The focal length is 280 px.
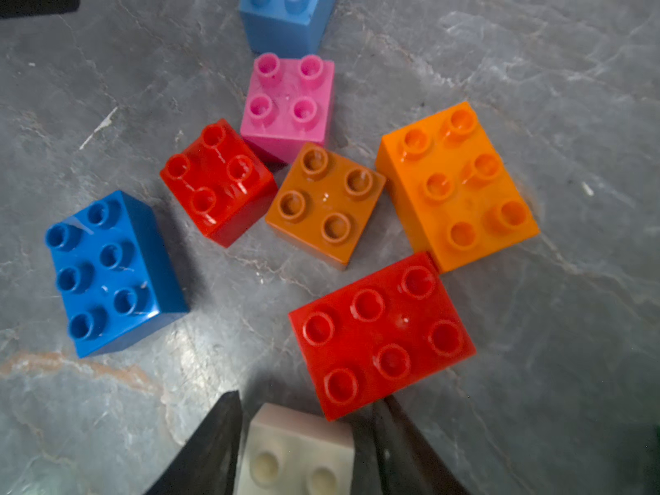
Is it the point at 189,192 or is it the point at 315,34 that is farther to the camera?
the point at 315,34

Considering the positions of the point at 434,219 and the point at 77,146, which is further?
the point at 77,146

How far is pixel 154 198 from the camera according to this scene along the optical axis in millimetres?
116

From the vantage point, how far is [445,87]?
123 millimetres

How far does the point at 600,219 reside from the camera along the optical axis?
11.1cm

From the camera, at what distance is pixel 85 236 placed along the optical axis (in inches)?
3.68

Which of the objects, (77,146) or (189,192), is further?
(77,146)

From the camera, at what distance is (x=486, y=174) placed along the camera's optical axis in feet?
0.315

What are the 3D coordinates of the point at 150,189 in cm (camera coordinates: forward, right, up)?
(11.7, -8.1, 2.4)

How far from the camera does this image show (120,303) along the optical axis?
8.7 cm

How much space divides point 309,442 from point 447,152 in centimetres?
9.6

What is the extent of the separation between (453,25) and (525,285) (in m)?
0.109

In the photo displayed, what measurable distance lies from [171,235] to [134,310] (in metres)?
0.037

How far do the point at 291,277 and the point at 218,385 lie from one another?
0.152 feet

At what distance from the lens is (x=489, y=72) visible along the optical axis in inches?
4.89

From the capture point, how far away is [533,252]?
0.109 meters

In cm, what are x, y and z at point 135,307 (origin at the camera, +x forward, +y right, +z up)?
(8.4, -6.3, -1.8)
